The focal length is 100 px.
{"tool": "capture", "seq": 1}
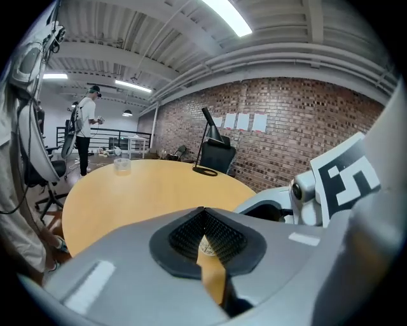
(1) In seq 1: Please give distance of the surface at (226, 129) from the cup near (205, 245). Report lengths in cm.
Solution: 187 centimeters
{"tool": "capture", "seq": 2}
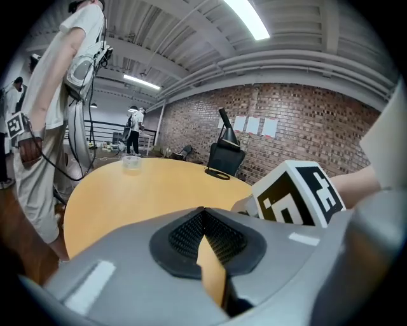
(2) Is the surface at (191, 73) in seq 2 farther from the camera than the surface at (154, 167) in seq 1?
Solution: yes
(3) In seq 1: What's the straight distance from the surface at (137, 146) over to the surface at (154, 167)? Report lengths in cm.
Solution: 436 centimeters
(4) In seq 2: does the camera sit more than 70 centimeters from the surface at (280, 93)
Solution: yes
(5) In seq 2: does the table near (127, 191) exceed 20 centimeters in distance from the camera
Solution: yes
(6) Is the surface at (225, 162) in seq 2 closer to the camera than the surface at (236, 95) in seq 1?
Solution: yes
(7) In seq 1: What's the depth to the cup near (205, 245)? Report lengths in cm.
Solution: 18 centimeters
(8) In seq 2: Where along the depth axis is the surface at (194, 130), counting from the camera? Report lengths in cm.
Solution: 262 centimeters
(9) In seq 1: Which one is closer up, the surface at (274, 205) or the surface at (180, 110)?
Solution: the surface at (274, 205)
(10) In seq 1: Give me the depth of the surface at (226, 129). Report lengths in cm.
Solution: 180 centimeters
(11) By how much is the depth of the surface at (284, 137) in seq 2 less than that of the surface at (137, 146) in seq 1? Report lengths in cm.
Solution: 281 centimeters
